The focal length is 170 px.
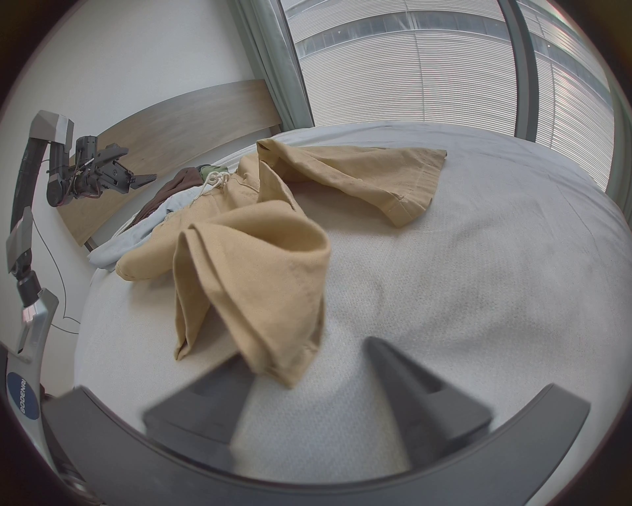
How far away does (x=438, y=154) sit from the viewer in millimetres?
196

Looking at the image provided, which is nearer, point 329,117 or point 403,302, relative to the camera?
point 403,302

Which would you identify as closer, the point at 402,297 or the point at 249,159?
the point at 402,297

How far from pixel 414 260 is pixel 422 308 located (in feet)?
0.109

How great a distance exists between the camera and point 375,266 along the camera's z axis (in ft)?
0.343

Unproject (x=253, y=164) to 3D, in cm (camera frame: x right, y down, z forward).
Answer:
(-12.1, -17.5, 30.0)

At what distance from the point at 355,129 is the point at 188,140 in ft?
2.922

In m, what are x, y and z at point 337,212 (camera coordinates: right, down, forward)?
(0.020, -0.039, 0.156)

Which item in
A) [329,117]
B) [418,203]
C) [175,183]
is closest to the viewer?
[418,203]

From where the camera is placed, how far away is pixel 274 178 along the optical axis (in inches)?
5.17

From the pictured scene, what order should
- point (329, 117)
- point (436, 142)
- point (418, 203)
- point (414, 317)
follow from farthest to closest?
point (329, 117) → point (436, 142) → point (418, 203) → point (414, 317)

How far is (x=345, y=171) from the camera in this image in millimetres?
174

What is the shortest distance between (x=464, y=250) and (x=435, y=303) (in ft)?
0.159

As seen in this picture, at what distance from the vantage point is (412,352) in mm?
64

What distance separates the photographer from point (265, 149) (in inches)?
6.00

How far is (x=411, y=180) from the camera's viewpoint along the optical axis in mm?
164

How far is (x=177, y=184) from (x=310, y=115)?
1039mm

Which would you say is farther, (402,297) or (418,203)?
(418,203)

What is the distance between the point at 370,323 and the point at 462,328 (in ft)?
0.152

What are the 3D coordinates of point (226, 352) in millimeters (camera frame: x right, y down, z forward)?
(-53, 59, 86)

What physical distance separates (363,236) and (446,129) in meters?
0.664

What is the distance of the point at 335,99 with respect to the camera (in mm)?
891

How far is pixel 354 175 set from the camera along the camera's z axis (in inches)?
6.89
